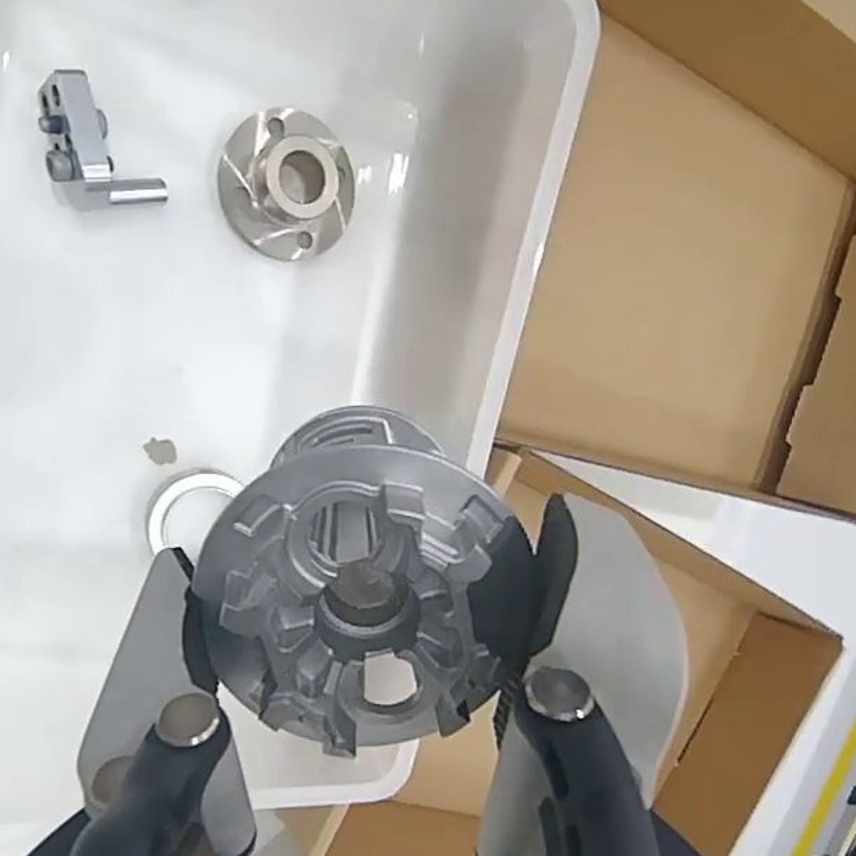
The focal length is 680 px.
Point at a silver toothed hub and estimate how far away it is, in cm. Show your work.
Position in the image: (349, 558)
Opposite edges: (261, 717), (470, 474)
Size in pixels = √((470 − 261)² + (717 − 474)²) = 321 px
True size ≈ 5.1 cm
Depth = focal length × true size ÷ size in pixels = 680 × 5.1 ÷ 321 = 10.8 cm
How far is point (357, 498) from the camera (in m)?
0.105
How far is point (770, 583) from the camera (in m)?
0.493
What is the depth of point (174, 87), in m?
0.256
